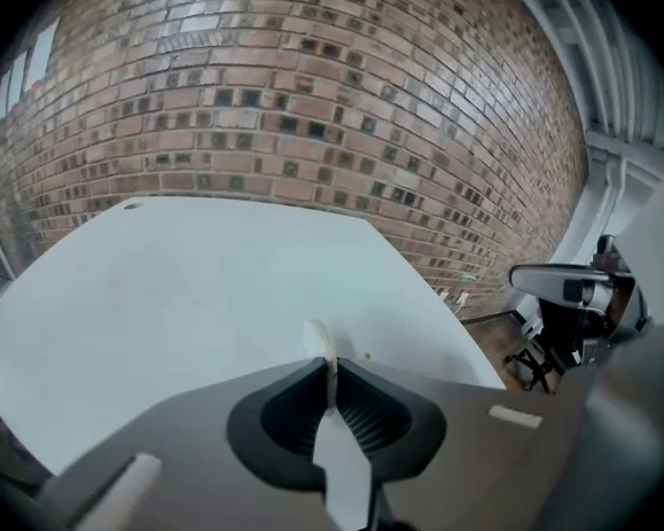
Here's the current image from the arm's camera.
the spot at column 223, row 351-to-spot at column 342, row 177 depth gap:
38 cm.
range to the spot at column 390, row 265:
33 cm.
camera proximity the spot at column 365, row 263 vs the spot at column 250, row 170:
The spot at column 365, row 263.
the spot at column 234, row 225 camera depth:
32 cm.
